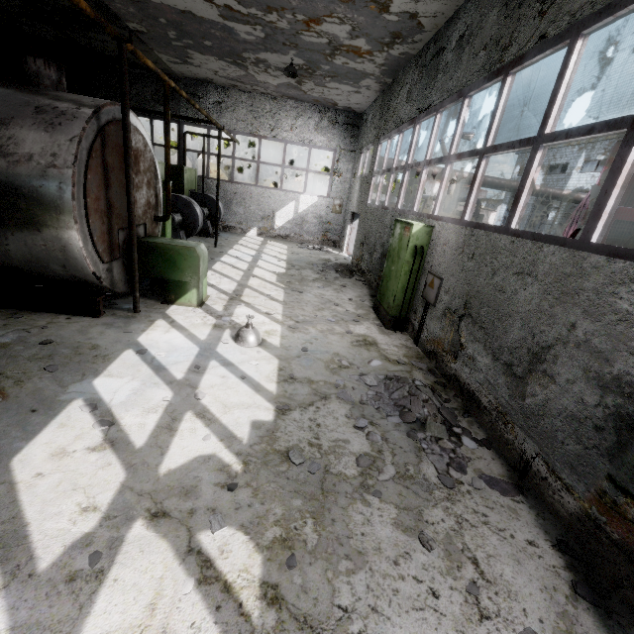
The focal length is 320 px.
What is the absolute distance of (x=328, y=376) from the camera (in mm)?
5207

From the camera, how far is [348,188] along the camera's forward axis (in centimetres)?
1761

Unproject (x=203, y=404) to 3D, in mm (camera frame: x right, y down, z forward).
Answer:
(-1472, 1138, 4113)

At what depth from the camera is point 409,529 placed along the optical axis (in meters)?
2.94

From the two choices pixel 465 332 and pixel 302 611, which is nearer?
pixel 302 611

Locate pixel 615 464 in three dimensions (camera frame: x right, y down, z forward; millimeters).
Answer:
(2641, 1301, 2803)

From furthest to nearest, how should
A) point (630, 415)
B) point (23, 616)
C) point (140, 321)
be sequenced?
point (140, 321)
point (630, 415)
point (23, 616)

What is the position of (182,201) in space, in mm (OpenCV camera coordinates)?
(-4906, -4218, 11586)

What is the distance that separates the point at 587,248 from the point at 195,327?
599 cm

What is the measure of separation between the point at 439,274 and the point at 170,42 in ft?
41.5

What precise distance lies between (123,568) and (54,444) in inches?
63.9

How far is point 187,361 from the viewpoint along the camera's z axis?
16.4 feet

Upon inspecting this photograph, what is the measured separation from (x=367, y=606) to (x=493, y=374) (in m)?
3.28

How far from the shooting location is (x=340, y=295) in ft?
31.6

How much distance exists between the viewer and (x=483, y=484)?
11.6 ft

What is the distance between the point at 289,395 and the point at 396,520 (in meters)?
2.10

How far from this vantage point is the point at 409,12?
23.9 ft

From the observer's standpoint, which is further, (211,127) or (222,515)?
(211,127)

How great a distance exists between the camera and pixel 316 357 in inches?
227

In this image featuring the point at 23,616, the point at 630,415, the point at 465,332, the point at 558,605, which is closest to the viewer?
the point at 23,616

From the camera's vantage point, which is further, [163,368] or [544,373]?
[163,368]

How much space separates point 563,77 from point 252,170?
1929 cm

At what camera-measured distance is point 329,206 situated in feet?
58.7
